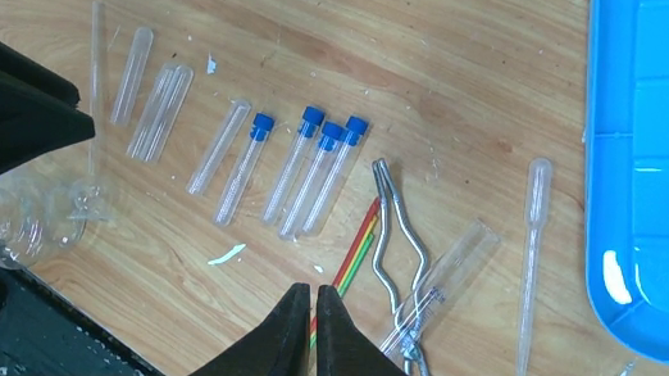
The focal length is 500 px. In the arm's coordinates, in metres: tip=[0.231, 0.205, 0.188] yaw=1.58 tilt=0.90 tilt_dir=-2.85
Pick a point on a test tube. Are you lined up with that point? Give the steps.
Test tube: pixel (314, 116)
Spot straight below the gripper: (416, 260)
Offset right in the picture ≈ -0.065 m
Offset up in the picture ≈ 0.094 m
Picture right, in the arm's axes = (cos(yaw), sin(yaw)) = (cos(1.58), sin(1.58)) = (-0.009, 1.000)
Picture up, in the arm's axes = (-sin(yaw), cos(yaw)) = (-1.000, -0.009)
Move = offset right * picture right + offset up * picture up = -0.065 * (-0.009, 1.000) + 0.094 * (-1.000, -0.009) = (-0.093, -0.066) m
New position = tip + move = (0.231, 0.205) + (-0.093, -0.066) = (0.138, 0.139) m
Length of the move = sqrt((-0.093)^2 + (-0.066)^2) = 0.114 m
Lined up (within 0.02 m)? 0.114 >= 0.02, so no
